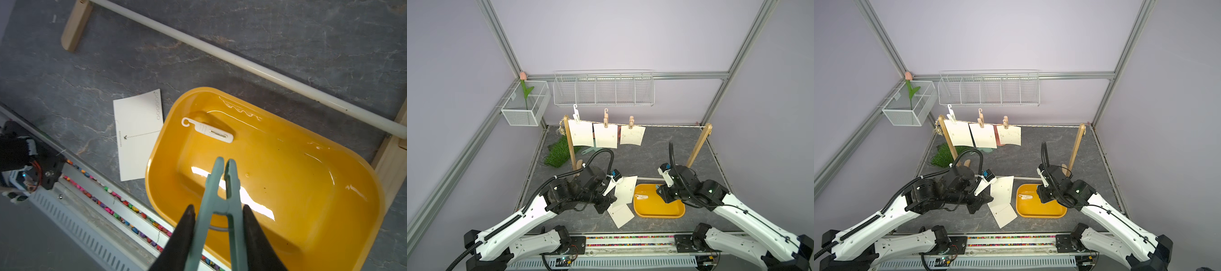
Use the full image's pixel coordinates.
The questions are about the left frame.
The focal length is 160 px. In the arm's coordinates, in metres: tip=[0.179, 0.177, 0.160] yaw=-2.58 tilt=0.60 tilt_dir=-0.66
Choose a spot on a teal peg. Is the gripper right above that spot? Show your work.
Teal peg: pixel (212, 184)
Going straight down, the gripper lands at: (217, 215)
Offset right in the image ≈ -0.002 m
Offset up in the image ≈ 0.018 m
Image right, in the arm's axes = (cos(yaw), sin(yaw)) = (cos(-2.58), sin(-2.58)) = (-0.846, -0.533)
Image up, in the arm's axes = (-sin(yaw), cos(yaw)) = (0.533, -0.846)
Move = offset right · image right + offset up · image up = -0.002 · (-0.846, -0.533) + 0.018 · (0.533, -0.846) = (0.011, -0.014) m
Target = tip + move = (0.179, 0.177) + (0.011, -0.014) = (0.190, 0.163) m
Length of the move = √(0.011² + (-0.014)²) = 0.018 m
Lined up (within 0.02 m)? 0.018 < 0.02, so yes
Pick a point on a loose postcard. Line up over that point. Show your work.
Loose postcard: pixel (137, 136)
Going straight down, the gripper lands at: (217, 215)
Offset right in the image ≈ -0.184 m
Offset up in the image ≈ 0.049 m
Image right, in the arm's axes = (cos(yaw), sin(yaw)) = (cos(-2.58), sin(-2.58)) = (-0.846, -0.533)
Image up, in the arm's axes = (-sin(yaw), cos(yaw)) = (0.533, -0.846)
Move = offset right · image right + offset up · image up = -0.184 · (-0.846, -0.533) + 0.049 · (0.533, -0.846) = (0.182, 0.057) m
Target = tip + move = (0.179, 0.177) + (0.182, 0.057) = (0.361, 0.234) m
Length of the move = √(0.182² + 0.057²) = 0.191 m
Already lined up (within 0.02 m)? 0.191 ≥ 0.02, so no
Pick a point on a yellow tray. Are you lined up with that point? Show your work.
Yellow tray: pixel (147, 178)
Going straight down, the gripper lands at: (217, 215)
Offset right in the image ≈ -0.113 m
Offset up in the image ≈ -0.003 m
Image right, in the arm's axes = (cos(yaw), sin(yaw)) = (cos(-2.58), sin(-2.58)) = (-0.846, -0.533)
Image up, in the arm's axes = (-sin(yaw), cos(yaw)) = (0.533, -0.846)
Move = offset right · image right + offset up · image up = -0.113 · (-0.846, -0.533) + (-0.003) · (0.533, -0.846) = (0.094, 0.063) m
Target = tip + move = (0.179, 0.177) + (0.094, 0.063) = (0.273, 0.240) m
Length of the move = √(0.094² + 0.063²) = 0.113 m
Lined up (within 0.02 m)? 0.113 ≥ 0.02, so no
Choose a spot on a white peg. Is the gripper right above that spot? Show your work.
White peg: pixel (209, 131)
Going straight down, the gripper lands at: (217, 215)
Offset right in the image ≈ -0.042 m
Offset up in the image ≈ 0.055 m
Image right, in the arm's axes = (cos(yaw), sin(yaw)) = (cos(-2.58), sin(-2.58)) = (-0.846, -0.533)
Image up, in the arm's axes = (-sin(yaw), cos(yaw)) = (0.533, -0.846)
Move = offset right · image right + offset up · image up = -0.042 · (-0.846, -0.533) + 0.055 · (0.533, -0.846) = (0.065, -0.024) m
Target = tip + move = (0.179, 0.177) + (0.065, -0.024) = (0.244, 0.153) m
Length of the move = √(0.065² + (-0.024)²) = 0.069 m
Lined up (within 0.02 m)? 0.069 ≥ 0.02, so no
